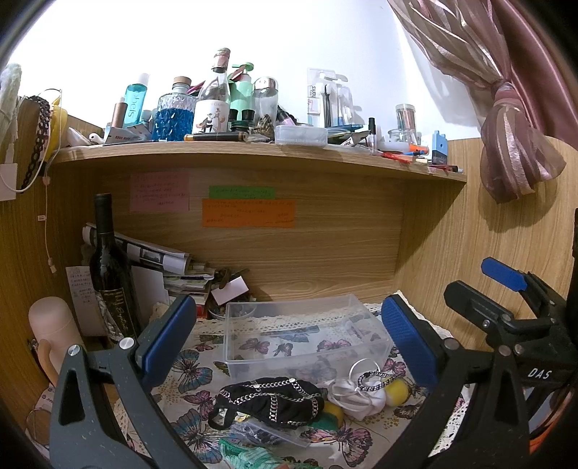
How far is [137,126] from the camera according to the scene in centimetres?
23.0

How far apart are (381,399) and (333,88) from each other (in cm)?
57.5

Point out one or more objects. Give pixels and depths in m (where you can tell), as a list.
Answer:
- braided hair tie (376, 379)
- clear plastic box (300, 332)
- yellow ball (396, 391): 0.214 m
- pink cylinder (54, 332)
- wooden shelf (253, 152): 0.252 m
- white drawstring pouch (356, 395): 0.207 m

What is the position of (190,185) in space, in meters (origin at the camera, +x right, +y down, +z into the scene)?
(-0.212, -0.102, 0.438)

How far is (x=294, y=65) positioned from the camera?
1.455ft

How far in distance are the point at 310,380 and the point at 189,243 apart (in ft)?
1.21

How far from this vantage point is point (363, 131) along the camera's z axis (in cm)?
25.9

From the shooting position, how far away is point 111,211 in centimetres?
24.0

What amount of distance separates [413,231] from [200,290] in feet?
1.75

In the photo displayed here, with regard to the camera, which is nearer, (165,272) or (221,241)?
(165,272)

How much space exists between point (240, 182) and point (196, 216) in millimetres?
123

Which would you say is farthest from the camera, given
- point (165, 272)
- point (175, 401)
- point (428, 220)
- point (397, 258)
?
point (397, 258)

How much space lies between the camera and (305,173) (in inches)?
19.42

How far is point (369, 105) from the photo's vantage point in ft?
1.68

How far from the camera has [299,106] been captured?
0.47m

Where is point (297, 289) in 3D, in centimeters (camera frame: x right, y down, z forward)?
(2.1, 14.3, 54.9)

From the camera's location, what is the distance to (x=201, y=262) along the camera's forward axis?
47.6 centimetres

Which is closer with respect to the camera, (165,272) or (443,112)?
(165,272)
